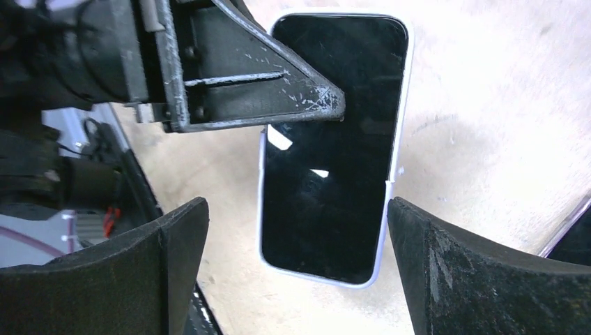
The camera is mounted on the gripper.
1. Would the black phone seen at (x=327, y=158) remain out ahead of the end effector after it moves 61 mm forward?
No.
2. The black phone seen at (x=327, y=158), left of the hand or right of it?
The answer is right.
